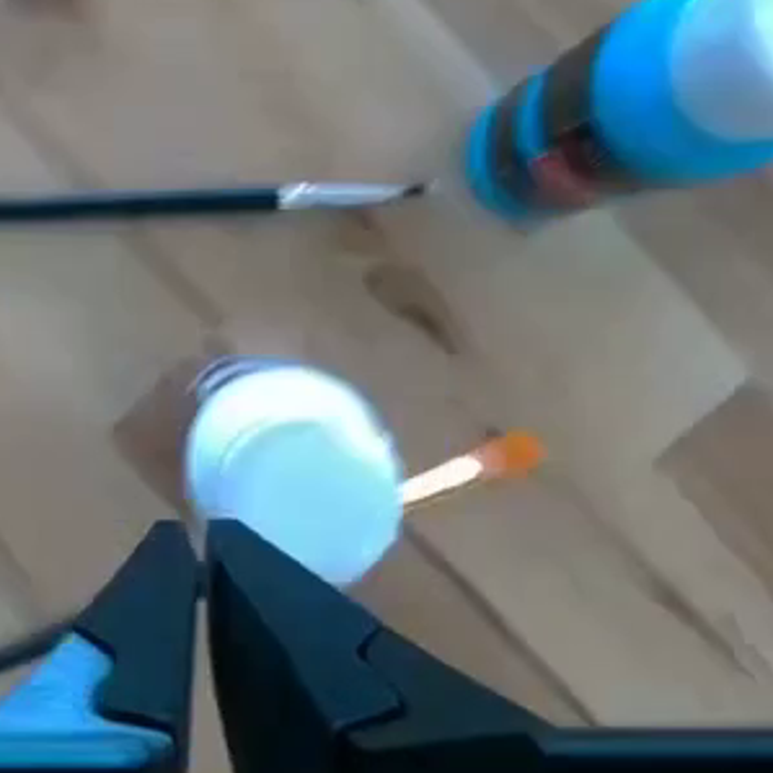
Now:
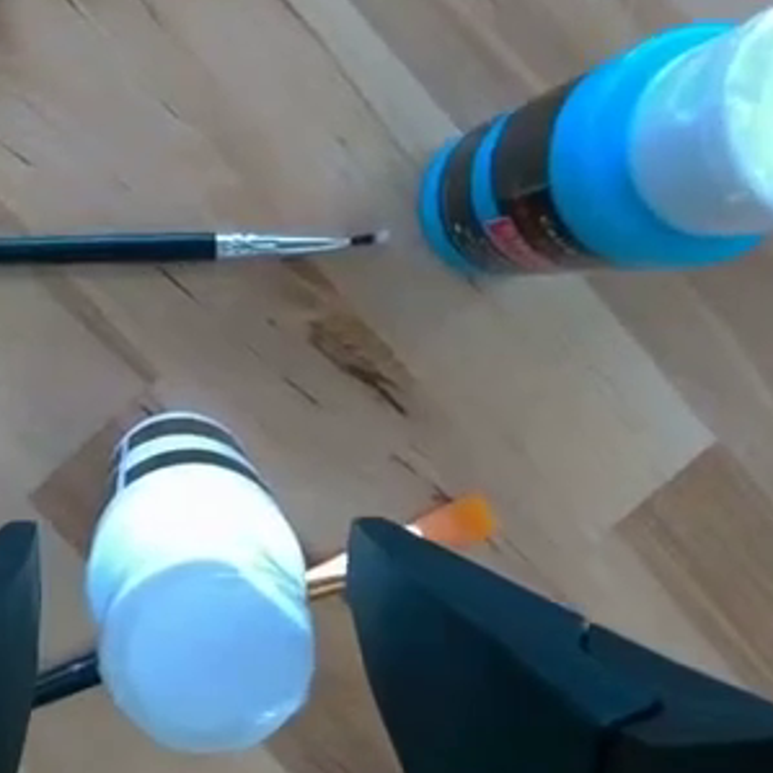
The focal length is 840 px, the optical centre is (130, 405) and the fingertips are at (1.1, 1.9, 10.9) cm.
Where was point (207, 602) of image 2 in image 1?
[306, 455]
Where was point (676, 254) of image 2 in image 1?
[714, 166]
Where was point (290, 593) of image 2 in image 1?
[378, 449]
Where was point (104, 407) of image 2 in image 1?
[176, 348]
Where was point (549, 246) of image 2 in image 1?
[593, 174]
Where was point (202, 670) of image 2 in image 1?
[308, 508]
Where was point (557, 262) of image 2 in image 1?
[598, 191]
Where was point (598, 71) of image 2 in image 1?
[631, 10]
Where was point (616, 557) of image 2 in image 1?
[659, 488]
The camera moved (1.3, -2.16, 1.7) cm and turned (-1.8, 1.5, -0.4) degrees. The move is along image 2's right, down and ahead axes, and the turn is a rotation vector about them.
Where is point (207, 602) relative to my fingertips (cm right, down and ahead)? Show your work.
Match in image 1: (306, 455)
Lens distortion: small
With the camera's turn undone = (306, 455) rotated by (1.8, -1.5, 0.4) degrees = (283, 430)
Parallax in y = 430 − 602 = -172 px
Pixels from centre = 430 − 405 = 25 px
Depth = (focal length × move down − pixels from centre × move ahead) ÷ parallax = (840 × (-2.16) − 25 × 1.7) ÷ (-172) = (-1814.4 − 42.5) ÷ (-172) = -1856.9 ÷ (-172) = 10.8 cm
Right of the camera = (x − centre x) × depth ÷ focal length = (207 − 130) × 10.8 ÷ 840 = 1.0 cm
Down from the camera = (y − centre y) × depth ÷ focal length = (602 − 405) × 10.8 ÷ 840 = 2.5 cm
Offset = (right, down, depth) − fingertips = (1.0, 2.5, 10.8) − (1.1, 1.9, 10.9) = (-0.1, 0.6, -0.1) cm
Would closing now pinch that exact spot? yes
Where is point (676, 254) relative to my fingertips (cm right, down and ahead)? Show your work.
Match in image 1: (714, 166)
Lens distortion: small
With the camera's turn undone = (714, 166) rotated by (1.8, -1.5, 0.4) degrees = (689, 146)
Parallax in y = 146 − 254 = -108 px
Pixels from centre = 146 − 405 = -259 px
Depth = (focal length × move down − pixels from centre × move ahead) ÷ parallax = (840 × (-2.16) − (-259) × 1.7) ÷ (-108) = (-1814.4 − (-440.3)) ÷ (-108) = -1374.1 ÷ (-108) = 12.7 cm
Right of the camera = (x − centre x) × depth ÷ focal length = (676 − 130) × 12.7 ÷ 840 = 8.3 cm
Down from the camera = (y − centre y) × depth ÷ focal length = (254 − 405) × 12.7 ÷ 840 = -2.3 cm
Offset = (right, down, depth) − fingertips = (8.3, -2.3, 12.7) − (1.1, 1.9, 10.9) = (7.2, -4.2, 1.8) cm
Would closing now pinch that exact spot? no
